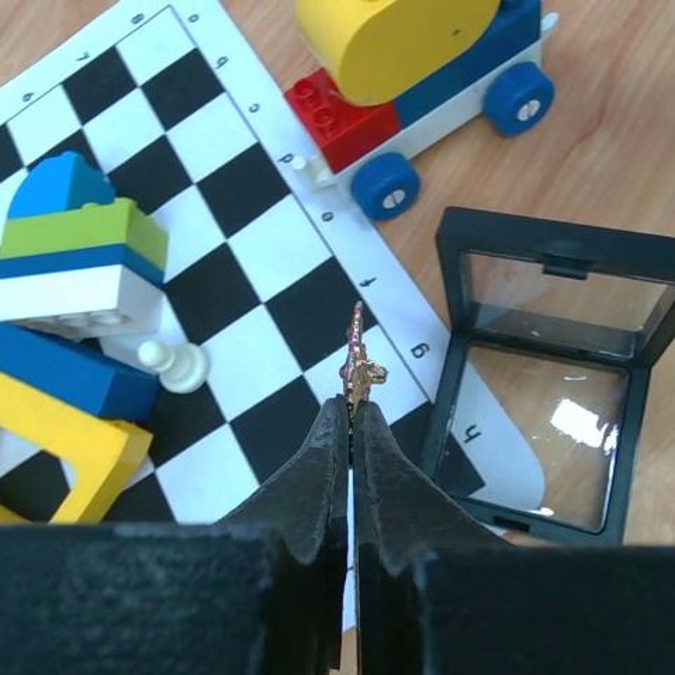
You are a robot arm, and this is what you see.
To fit around the white pawn near <176, 364>, the fingers should spread 1.9 centimeters.
The white pawn near <176, 364> sits 24.8 centimeters from the camera.
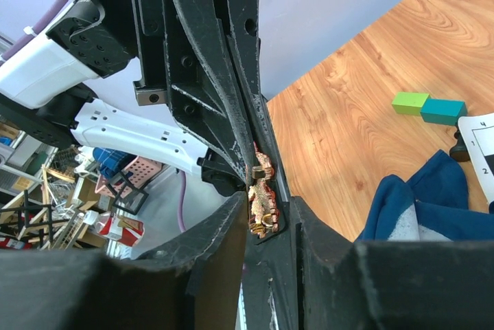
To fit around the green-teal block near <407, 104>, the fingers should spread 4.4 centimeters.
The green-teal block near <407, 104> sits 43.5 centimeters from the camera.
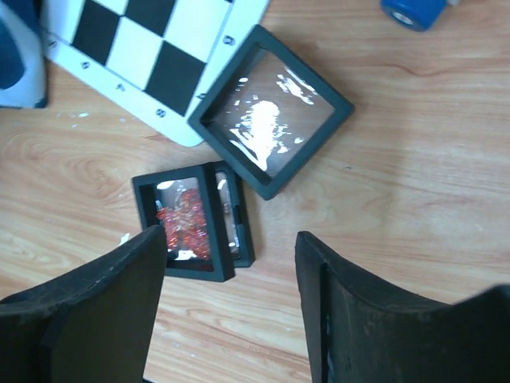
To fit around the black-framed glossy box near <271, 111>, the fingers should spread 6.9 centimeters.
The black-framed glossy box near <271, 111> sits 20.8 centimeters from the camera.
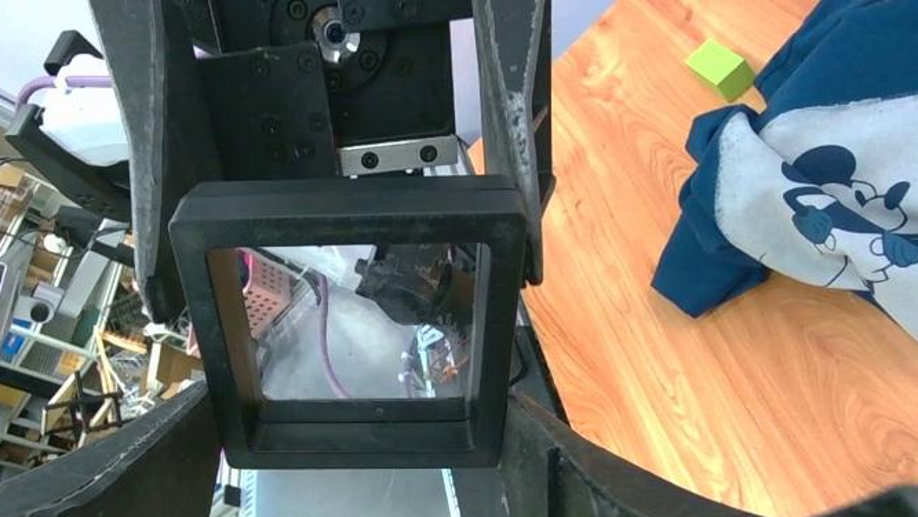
The garment near <827, 196> sits 30.5 centimeters from the camera.
